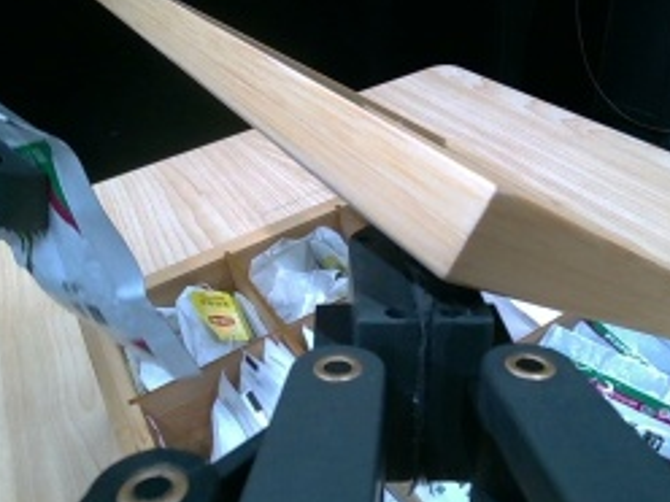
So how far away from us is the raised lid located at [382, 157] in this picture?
Roughly 7.6 cm.
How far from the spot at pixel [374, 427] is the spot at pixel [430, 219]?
Roughly 2.4 cm.
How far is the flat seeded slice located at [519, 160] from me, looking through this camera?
Flat seeded slice not found.
